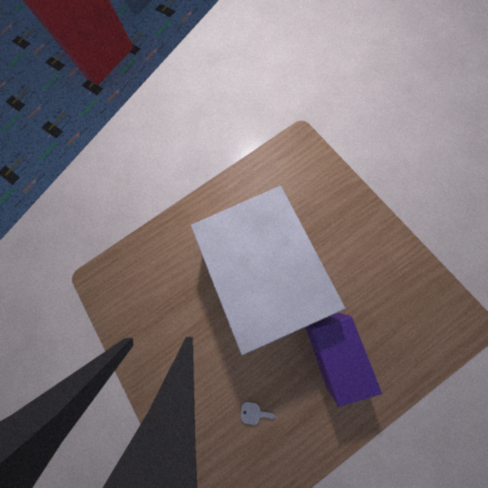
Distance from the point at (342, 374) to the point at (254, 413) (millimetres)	118 millimetres
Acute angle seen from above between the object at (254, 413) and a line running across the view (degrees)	6 degrees
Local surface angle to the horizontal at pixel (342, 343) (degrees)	0 degrees
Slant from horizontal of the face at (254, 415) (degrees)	0 degrees
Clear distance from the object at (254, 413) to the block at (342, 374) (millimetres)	70 millimetres
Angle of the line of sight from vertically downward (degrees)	13 degrees
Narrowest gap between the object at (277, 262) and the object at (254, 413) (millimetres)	71 millimetres
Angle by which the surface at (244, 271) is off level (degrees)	0 degrees
